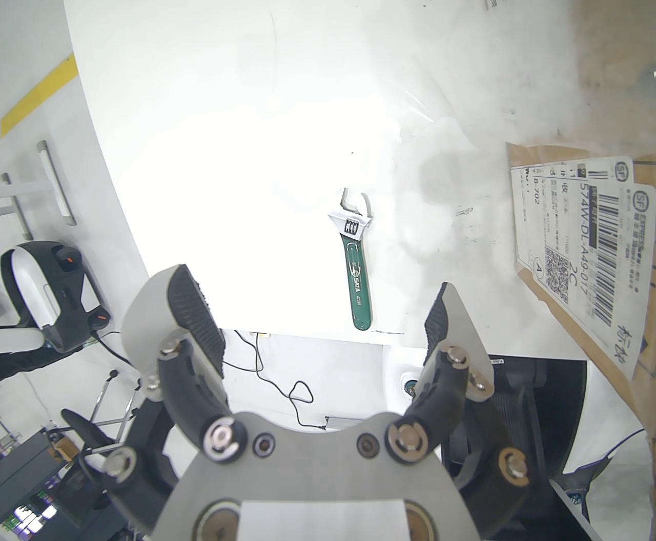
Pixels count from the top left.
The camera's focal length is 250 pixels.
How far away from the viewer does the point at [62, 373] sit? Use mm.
2215 mm.

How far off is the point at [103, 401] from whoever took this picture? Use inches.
83.0 in.

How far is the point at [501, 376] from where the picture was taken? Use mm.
619 mm.

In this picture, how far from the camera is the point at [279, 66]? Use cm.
20.7 cm.

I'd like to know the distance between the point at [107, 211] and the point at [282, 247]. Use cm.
148.5 cm.

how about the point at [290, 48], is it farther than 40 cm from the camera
No.

